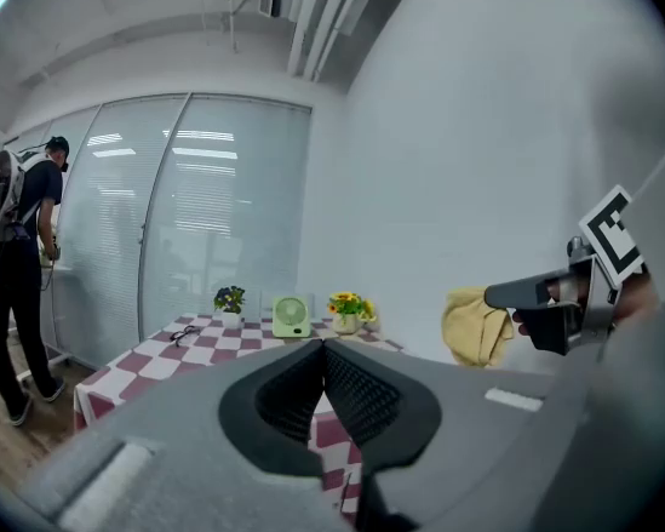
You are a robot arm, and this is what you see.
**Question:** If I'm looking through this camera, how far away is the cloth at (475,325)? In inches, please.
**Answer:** I'd estimate 7.5 in.

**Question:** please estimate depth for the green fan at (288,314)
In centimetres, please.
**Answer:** I'd say 63.4 cm.

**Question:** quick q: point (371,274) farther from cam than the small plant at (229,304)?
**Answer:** Yes

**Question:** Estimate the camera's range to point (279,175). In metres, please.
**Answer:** I'd estimate 1.162 m.

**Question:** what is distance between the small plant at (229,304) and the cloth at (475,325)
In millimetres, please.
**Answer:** Roughly 655 mm in a straight line.

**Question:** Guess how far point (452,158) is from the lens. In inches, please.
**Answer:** That's 17.1 in.

